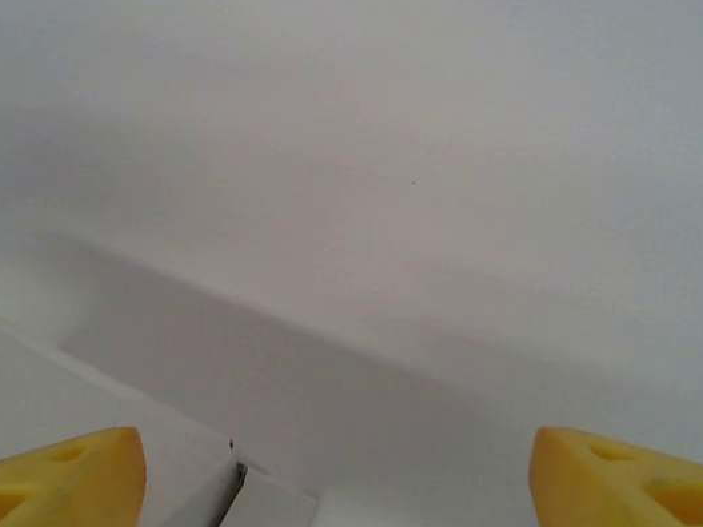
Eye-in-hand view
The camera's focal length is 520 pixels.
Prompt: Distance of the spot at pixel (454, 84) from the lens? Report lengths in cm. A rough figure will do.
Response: 31cm.

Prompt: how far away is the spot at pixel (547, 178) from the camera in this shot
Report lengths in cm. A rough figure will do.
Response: 27cm.

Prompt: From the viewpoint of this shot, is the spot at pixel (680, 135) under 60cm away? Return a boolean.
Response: True

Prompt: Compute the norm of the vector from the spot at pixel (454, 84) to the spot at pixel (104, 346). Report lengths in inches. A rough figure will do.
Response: 9in.

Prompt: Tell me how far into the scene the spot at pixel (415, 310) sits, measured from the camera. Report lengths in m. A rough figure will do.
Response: 0.24m.

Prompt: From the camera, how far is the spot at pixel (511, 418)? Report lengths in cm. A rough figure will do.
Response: 21cm.

